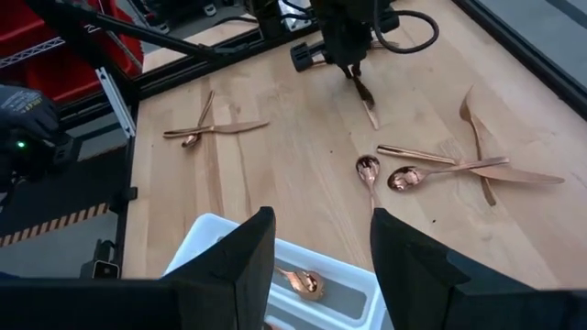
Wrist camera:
Fingertips to the spoon located at 301,281: how far? Reply in plain English. -> About 29 centimeters.
